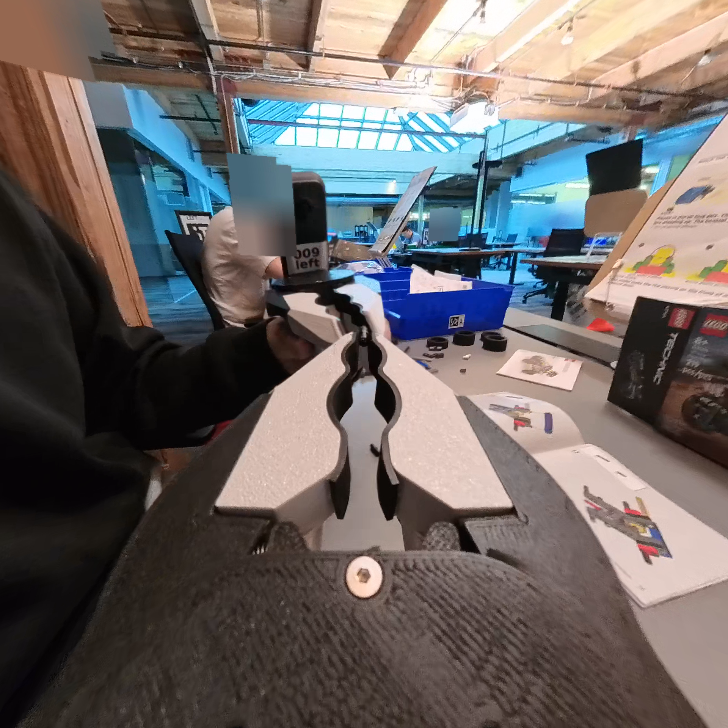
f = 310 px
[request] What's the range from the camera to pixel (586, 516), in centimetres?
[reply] 24.0 centimetres
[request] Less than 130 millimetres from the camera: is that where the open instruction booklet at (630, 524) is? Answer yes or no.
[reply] No
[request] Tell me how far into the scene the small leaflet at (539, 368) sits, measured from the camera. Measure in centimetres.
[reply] 51.0 centimetres
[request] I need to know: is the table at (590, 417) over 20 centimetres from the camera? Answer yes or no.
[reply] Yes
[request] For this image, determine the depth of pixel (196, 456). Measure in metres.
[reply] 0.074 metres
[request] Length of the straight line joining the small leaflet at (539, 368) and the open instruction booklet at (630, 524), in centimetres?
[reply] 31.3 centimetres
